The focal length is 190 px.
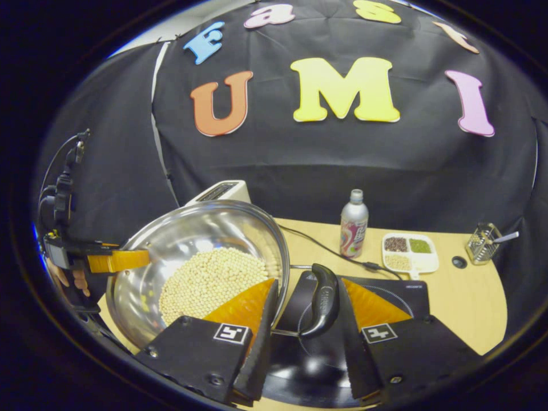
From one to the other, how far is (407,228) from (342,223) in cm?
39.5

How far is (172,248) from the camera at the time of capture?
0.849 feet

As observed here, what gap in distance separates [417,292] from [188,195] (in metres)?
1.072

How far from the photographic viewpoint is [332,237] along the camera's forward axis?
0.533 meters

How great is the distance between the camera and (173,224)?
0.891 feet

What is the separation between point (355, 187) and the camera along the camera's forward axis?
60.0 cm

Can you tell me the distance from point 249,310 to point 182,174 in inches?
38.64

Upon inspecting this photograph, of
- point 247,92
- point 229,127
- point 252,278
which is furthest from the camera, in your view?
point 229,127

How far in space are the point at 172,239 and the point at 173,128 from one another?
81.9cm

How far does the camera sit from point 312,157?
2.018 feet

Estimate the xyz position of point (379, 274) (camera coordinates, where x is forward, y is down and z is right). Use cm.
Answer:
(35.6, 19.0, 24.5)

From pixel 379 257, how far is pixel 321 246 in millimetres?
170

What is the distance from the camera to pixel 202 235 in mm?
272

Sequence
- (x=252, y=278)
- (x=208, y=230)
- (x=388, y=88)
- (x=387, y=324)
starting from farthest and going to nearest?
(x=388, y=88), (x=208, y=230), (x=252, y=278), (x=387, y=324)

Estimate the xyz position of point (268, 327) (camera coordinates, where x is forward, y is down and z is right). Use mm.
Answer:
(77, 72, -6)

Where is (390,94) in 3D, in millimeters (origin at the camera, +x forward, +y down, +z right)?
(401, -425, 358)

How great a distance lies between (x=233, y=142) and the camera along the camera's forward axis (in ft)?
2.288

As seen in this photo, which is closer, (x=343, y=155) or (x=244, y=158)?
(x=343, y=155)

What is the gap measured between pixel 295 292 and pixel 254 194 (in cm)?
53.2

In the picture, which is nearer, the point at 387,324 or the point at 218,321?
the point at 387,324

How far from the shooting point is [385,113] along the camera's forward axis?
444 mm

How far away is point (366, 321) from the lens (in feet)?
0.228

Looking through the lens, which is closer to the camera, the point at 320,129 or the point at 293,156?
the point at 320,129
